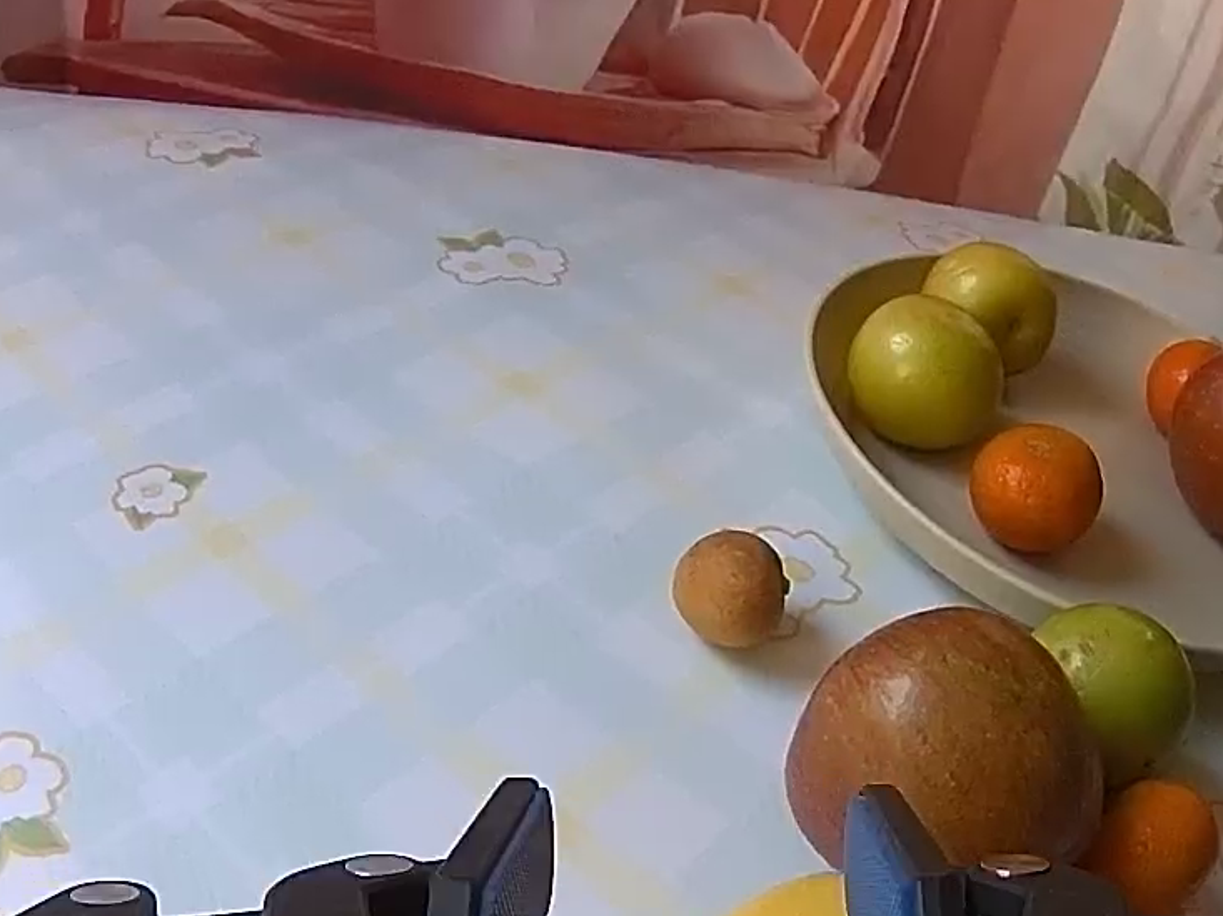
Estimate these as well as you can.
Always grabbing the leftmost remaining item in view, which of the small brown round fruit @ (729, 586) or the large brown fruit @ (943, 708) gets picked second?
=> The large brown fruit
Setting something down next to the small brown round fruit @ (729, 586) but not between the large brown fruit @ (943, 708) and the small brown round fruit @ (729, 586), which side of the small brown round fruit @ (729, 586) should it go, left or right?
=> Left
